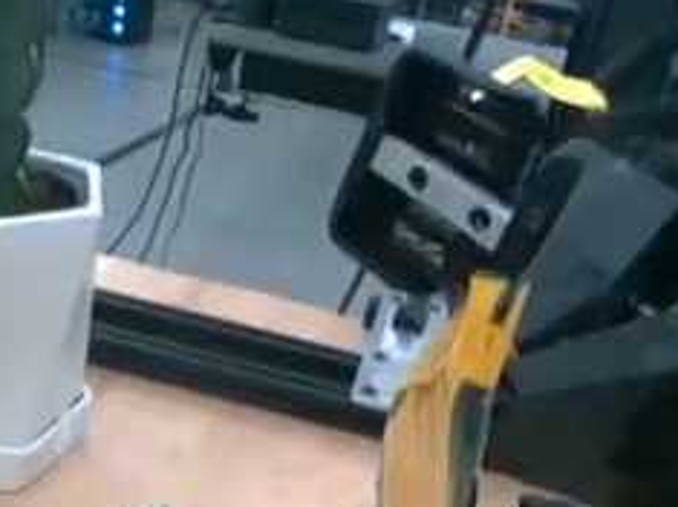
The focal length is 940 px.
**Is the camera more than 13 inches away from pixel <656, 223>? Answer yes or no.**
no

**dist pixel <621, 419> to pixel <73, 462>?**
Just about 14.2 inches.

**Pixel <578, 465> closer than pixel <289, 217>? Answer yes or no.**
yes

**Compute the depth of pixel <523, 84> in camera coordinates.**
The camera is 9.2 inches from pixel <523, 84>.

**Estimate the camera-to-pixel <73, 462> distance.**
It's about 18.2 inches away.

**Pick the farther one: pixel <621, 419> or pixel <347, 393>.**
Pixel <347, 393>.

